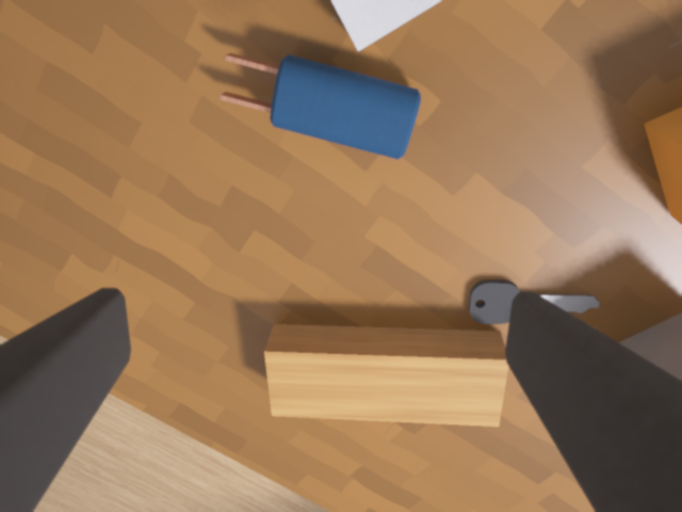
Operator: Give the depth of the plug at (336, 105) relative to the camera. (Unit: cm)
Robot: 16.5 centimetres
Operator: Now find how far the block at (387, 373) is from the spot at (191, 395). (Unit: cm)
Robot: 10.2 centimetres
Operator: How far back from the lens is the block at (387, 373), in cm?
Robot: 21.1 centimetres
Operator: What distance is there between the key at (503, 294) and the plug at (336, 105), in cm?
Robot: 10.1 centimetres
Operator: Of the spot at (307, 334) and the spot at (367, 129), which one is farther from the camera?
Robot: The spot at (307, 334)
Operator: What is the direct line distance between the spot at (581, 137) and the spot at (367, 129), in cm?
Robot: 7.5 centimetres
Operator: At what distance from the camera does the key at (503, 294) appear, in cm?
Robot: 20.7 centimetres
Operator: Where along the depth axis is the spot at (191, 395), counting from the camera, in cm?
Robot: 25.2 centimetres
